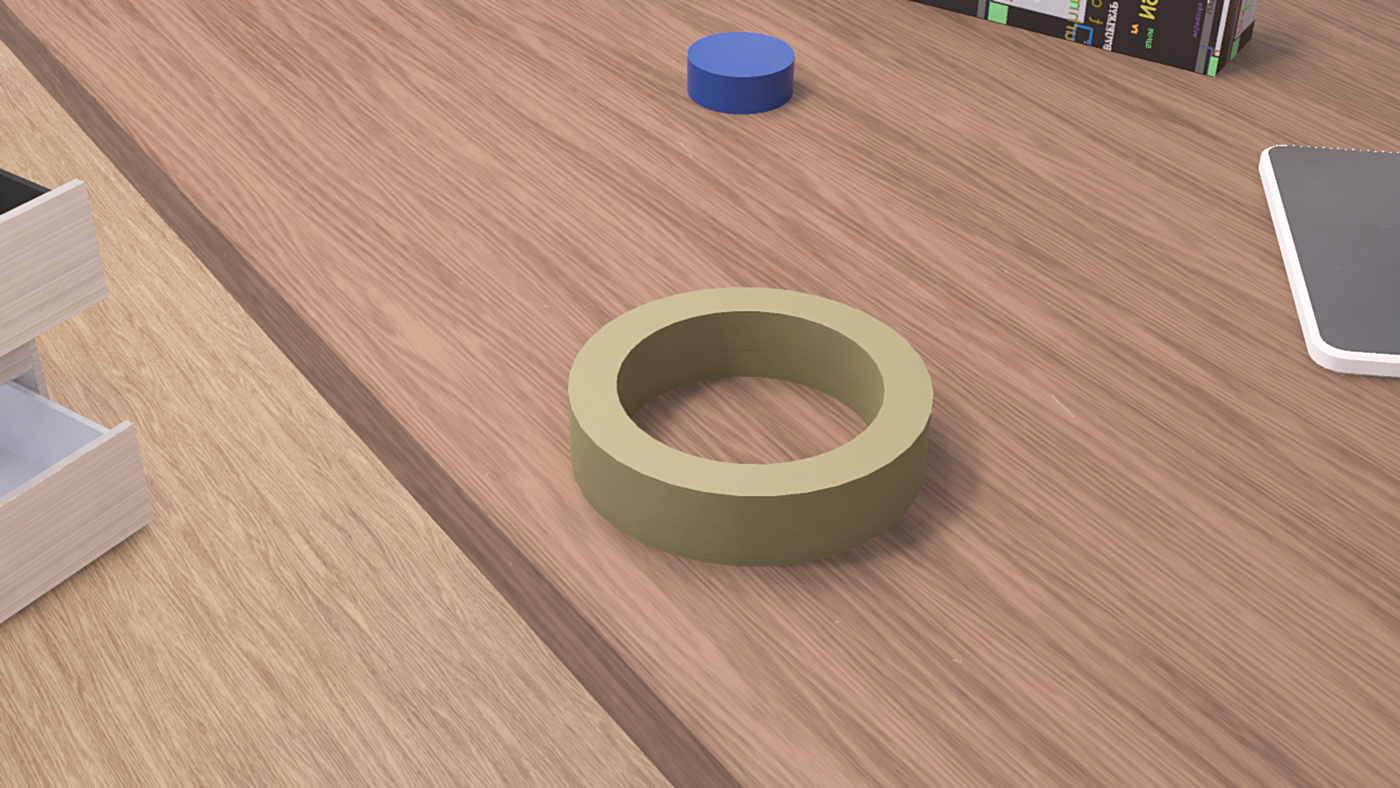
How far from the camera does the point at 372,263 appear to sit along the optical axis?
0.602 metres

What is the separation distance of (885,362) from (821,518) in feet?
0.209

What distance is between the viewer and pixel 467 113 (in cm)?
69.5

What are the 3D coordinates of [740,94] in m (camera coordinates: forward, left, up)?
(0.692, -0.016, 0.116)

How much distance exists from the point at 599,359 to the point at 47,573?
147.2 centimetres

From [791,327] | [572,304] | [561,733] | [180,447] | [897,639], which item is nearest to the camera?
[897,639]

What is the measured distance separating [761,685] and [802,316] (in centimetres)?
13.4

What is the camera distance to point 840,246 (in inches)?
24.20

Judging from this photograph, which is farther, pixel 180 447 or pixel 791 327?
pixel 180 447

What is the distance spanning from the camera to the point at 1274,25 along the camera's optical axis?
774 mm

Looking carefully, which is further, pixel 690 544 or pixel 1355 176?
pixel 1355 176

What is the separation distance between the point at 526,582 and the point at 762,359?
0.108 metres

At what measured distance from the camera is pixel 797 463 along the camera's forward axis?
18.66 inches

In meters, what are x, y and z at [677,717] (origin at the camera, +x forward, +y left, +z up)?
(0.433, 0.005, -0.079)

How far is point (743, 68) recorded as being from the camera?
694 mm

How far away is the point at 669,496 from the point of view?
469 millimetres

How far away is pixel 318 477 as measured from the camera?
2.014 meters
